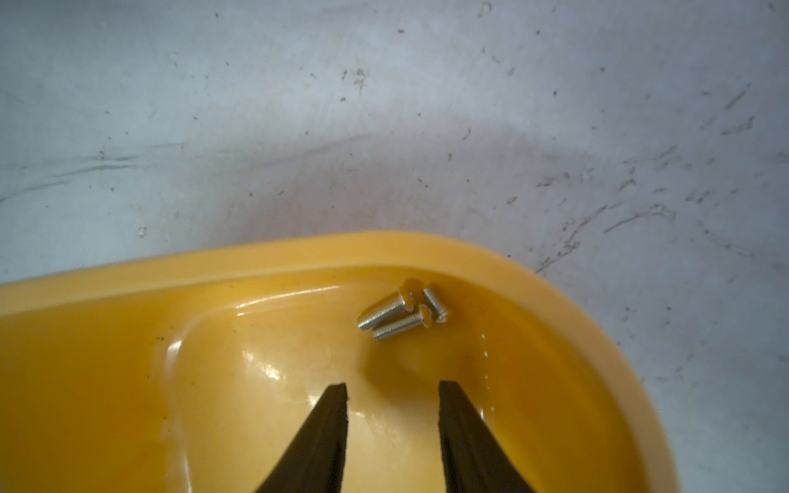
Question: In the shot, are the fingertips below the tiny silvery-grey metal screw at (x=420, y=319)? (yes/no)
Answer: yes

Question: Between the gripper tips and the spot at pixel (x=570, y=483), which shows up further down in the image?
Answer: the spot at pixel (x=570, y=483)

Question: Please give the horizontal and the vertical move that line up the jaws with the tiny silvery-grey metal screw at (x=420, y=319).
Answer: right 0.4 in and up 0.6 in

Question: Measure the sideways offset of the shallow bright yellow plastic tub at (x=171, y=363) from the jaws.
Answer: left 3.7 in

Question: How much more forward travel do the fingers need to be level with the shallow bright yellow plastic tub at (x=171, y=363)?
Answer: 0.8 in

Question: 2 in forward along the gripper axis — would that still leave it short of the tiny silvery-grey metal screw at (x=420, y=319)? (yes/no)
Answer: no

